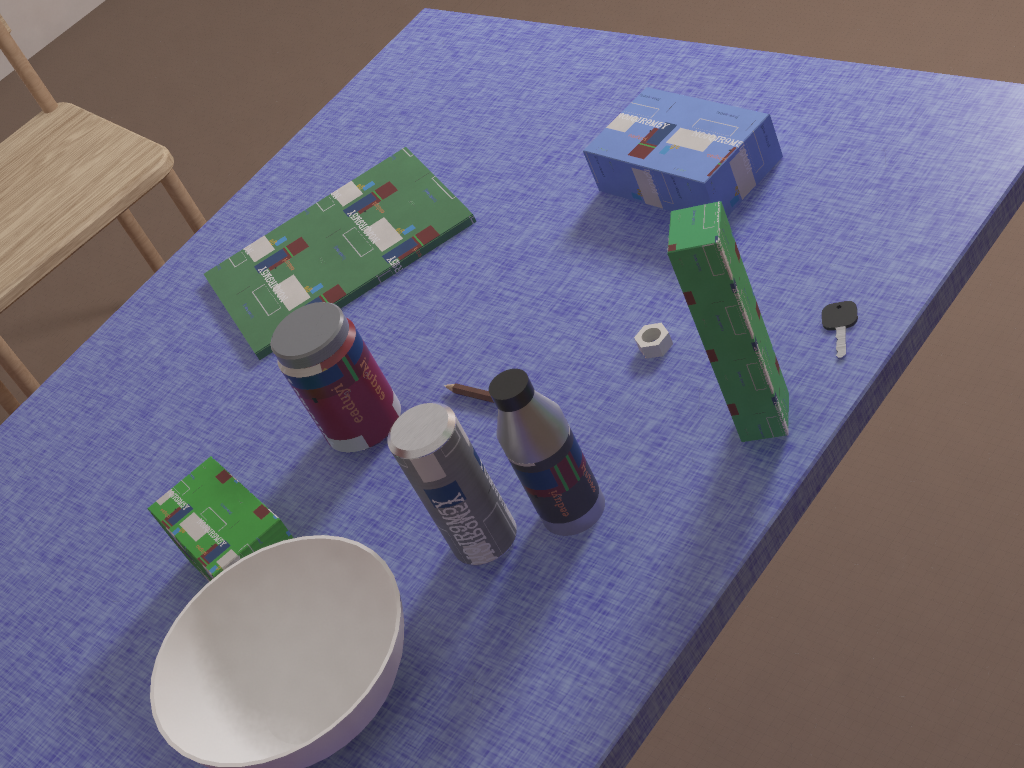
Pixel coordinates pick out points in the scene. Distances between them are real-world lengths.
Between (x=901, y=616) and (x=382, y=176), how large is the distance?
89.3cm

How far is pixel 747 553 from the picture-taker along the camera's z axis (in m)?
1.129

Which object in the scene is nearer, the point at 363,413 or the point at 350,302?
the point at 363,413

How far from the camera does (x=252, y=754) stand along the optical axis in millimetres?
1146

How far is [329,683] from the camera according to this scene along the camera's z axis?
1.180m

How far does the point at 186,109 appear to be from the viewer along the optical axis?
363.3 cm

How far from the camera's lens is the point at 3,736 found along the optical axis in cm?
127.0

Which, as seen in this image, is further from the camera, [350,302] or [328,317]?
[350,302]

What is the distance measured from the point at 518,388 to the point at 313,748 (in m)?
0.282

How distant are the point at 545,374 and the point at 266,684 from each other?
34.5 centimetres

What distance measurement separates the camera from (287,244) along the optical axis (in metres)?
1.595

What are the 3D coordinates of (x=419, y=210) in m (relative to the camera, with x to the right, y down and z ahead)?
(-0.090, -0.169, 1.553)

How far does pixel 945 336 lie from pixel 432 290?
109.7 centimetres

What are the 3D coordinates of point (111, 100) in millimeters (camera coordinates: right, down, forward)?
(-954, -675, 3799)

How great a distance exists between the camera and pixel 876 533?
211.6cm

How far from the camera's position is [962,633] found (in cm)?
196.4

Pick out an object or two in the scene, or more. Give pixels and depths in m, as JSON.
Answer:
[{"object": "box", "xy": [683, 152], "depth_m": 1.397}, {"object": "book", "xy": [339, 246], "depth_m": 1.560}]
